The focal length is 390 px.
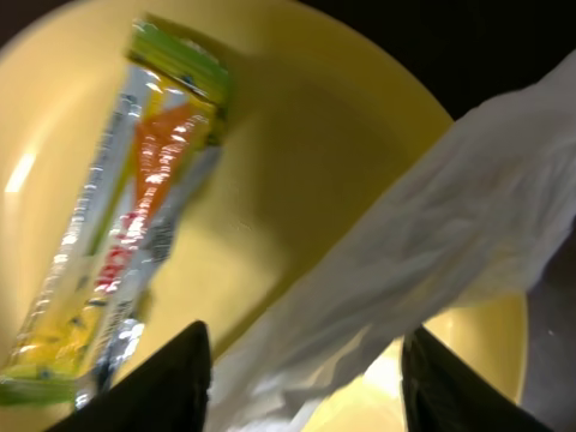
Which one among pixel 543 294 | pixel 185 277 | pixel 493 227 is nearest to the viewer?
pixel 493 227

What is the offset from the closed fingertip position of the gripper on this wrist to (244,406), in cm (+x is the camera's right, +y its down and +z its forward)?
(-1.4, 1.3, 0.2)

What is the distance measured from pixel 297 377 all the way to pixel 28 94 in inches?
4.53

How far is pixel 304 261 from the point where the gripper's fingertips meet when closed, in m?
0.033

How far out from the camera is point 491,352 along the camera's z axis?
9.8cm

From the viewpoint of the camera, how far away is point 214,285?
13.2 cm

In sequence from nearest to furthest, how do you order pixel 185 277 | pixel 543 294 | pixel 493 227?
1. pixel 493 227
2. pixel 543 294
3. pixel 185 277

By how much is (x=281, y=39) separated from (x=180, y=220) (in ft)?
0.212

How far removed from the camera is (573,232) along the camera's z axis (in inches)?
4.05

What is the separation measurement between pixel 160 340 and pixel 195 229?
0.044 m

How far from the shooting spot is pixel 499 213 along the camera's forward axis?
78 mm

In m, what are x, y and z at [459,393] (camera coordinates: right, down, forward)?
(0.027, 0.028, 0.061)

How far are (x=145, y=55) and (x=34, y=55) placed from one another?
0.123ft

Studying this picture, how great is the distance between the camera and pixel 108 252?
12.5 centimetres

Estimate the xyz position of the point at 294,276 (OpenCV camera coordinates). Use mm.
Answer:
(2, 19, 123)

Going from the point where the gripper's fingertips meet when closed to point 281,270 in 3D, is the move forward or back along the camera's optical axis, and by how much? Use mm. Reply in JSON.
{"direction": "forward", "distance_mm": 29}

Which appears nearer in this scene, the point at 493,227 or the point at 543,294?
the point at 493,227

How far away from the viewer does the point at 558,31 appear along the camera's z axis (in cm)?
9.5

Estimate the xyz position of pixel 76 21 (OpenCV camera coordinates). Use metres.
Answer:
(-0.059, -0.054, 0.109)

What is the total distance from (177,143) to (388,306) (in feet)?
0.240

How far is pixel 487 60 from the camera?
0.100 meters

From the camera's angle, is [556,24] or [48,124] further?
[48,124]

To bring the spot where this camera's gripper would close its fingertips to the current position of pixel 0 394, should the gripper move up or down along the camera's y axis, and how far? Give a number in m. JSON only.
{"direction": "down", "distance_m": 0.027}

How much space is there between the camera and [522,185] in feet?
0.248

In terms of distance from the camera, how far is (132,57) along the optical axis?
106 millimetres

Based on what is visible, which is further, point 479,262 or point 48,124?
point 48,124

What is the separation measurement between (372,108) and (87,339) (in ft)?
0.394
